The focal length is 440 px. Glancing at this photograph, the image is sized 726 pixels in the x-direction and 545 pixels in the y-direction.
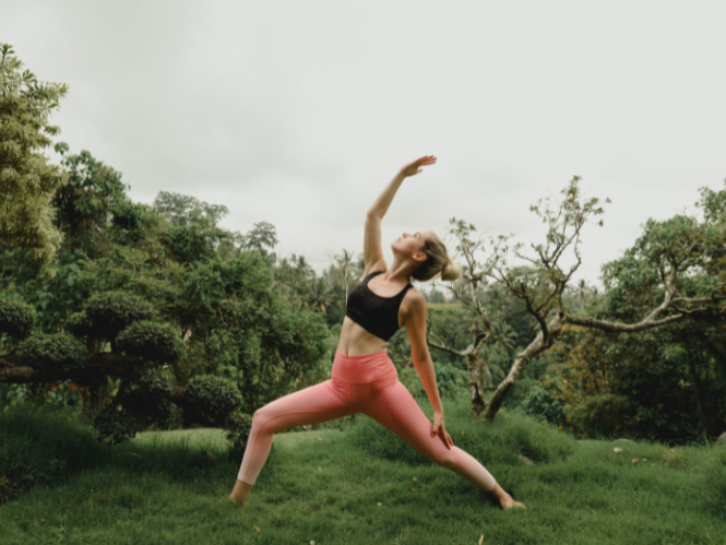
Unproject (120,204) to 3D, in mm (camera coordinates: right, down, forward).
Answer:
(-3977, -1109, 7324)

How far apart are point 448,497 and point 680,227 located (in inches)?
258

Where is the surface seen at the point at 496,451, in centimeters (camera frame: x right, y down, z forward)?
(145, 196, 477)

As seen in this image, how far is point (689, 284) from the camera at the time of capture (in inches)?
326

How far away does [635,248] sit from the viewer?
945 centimetres

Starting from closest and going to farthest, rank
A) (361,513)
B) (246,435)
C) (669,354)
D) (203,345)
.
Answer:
1. (361,513)
2. (246,435)
3. (203,345)
4. (669,354)

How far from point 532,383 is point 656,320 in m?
22.8

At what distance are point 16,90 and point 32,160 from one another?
81 cm

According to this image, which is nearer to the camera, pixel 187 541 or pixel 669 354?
pixel 187 541

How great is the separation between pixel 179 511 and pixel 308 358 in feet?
10.1

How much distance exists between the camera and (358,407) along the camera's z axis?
320 centimetres

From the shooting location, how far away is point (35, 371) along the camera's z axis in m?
4.40

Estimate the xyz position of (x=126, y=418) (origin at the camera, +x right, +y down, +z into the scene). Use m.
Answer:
(-2.32, 1.44, 4.37)

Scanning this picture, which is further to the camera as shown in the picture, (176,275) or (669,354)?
(669,354)

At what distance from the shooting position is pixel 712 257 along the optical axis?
826 centimetres

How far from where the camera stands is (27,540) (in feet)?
9.72

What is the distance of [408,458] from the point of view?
5.06 metres

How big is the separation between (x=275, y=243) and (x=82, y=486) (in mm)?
35974

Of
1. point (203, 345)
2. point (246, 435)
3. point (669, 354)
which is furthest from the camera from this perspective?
point (669, 354)

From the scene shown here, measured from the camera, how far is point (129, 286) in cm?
592

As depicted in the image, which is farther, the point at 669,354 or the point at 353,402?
the point at 669,354

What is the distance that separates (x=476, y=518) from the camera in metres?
3.36

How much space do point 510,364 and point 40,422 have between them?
3567 cm
